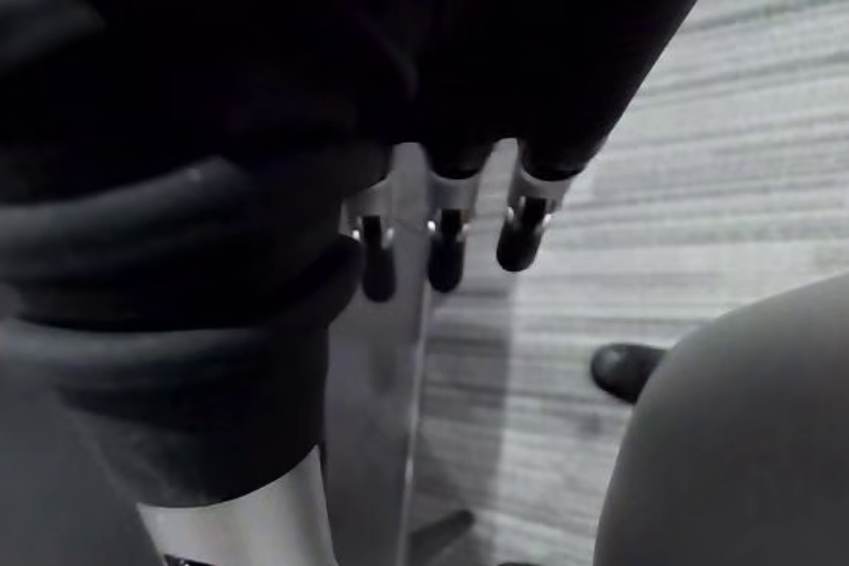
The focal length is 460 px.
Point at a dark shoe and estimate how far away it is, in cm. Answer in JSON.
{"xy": [622, 368], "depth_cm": 54.5}
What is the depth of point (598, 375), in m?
0.56
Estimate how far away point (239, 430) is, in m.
0.07
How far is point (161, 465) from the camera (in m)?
0.06
